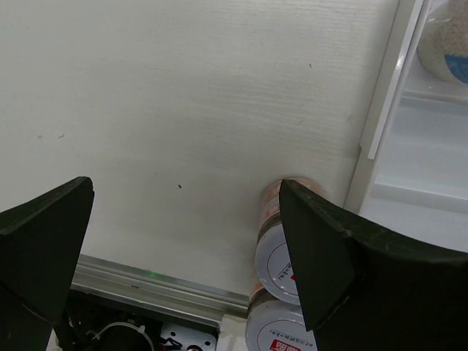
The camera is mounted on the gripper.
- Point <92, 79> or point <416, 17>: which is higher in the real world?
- Point <416, 17>.
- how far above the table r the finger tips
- ~165mm.
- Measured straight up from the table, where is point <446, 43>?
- ~50mm.
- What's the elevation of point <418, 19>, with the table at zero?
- ~42mm.
